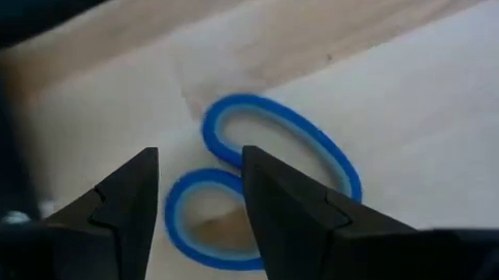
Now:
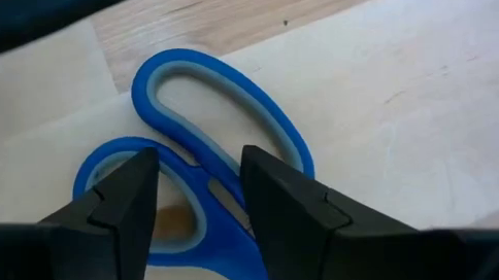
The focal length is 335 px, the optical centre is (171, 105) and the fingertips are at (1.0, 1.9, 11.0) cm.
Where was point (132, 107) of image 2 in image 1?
[203, 143]
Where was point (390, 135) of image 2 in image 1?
[427, 152]
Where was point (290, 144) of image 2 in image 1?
[338, 167]
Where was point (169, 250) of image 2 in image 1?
[241, 257]
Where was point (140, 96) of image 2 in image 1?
[209, 133]
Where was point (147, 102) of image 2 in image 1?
[215, 138]
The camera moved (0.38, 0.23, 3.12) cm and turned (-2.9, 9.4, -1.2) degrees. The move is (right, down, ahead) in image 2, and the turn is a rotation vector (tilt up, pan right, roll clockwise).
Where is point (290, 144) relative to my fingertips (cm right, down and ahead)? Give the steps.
Same point in image 1: (338, 167)
Lens distortion: small, but the shift is too small to rely on once the turn is undone
Depth ≈ 11.1 cm
Right of the camera = (x - centre x) × depth / focal length = (290 - 171) × 11.1 / 335 = 3.9 cm
Down from the camera = (y - centre y) × depth / focal length = (144 - 105) × 11.1 / 335 = 1.3 cm
From the fingertips = (right, down, depth) - fingertips = (3.9, 1.3, 11.1) - (1.0, 1.9, 11.0) = (2.9, -0.6, 0.1) cm
Between the fingers? maybe
